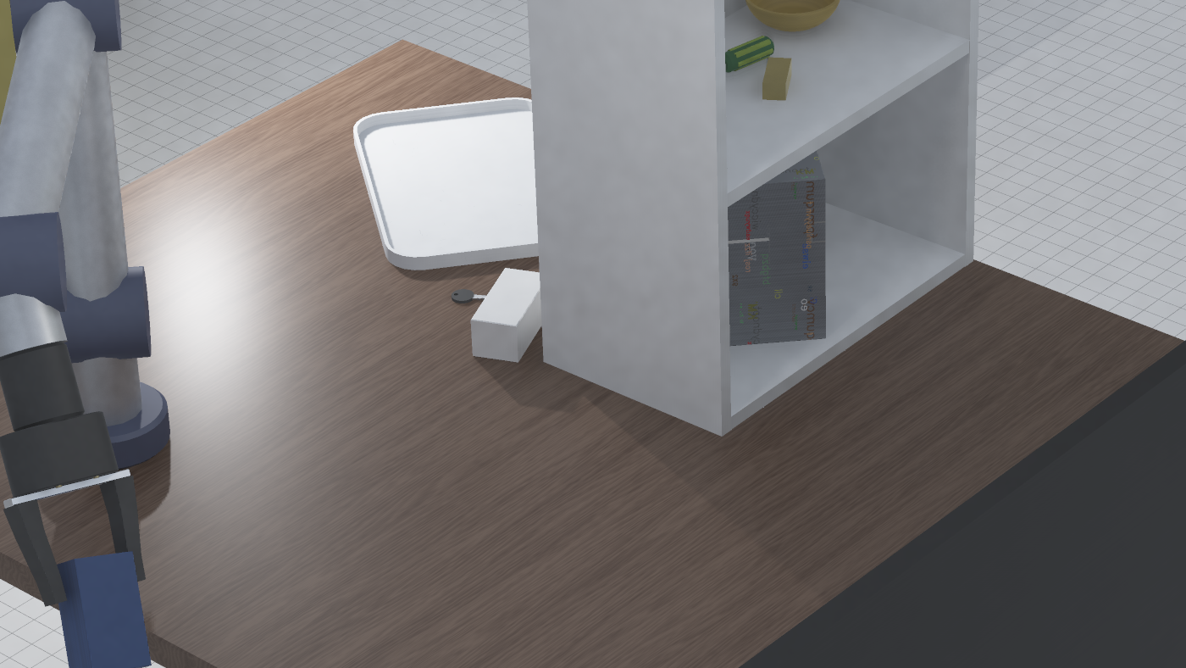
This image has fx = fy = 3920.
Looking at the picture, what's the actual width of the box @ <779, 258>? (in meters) 0.09m
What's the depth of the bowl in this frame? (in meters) 3.64m
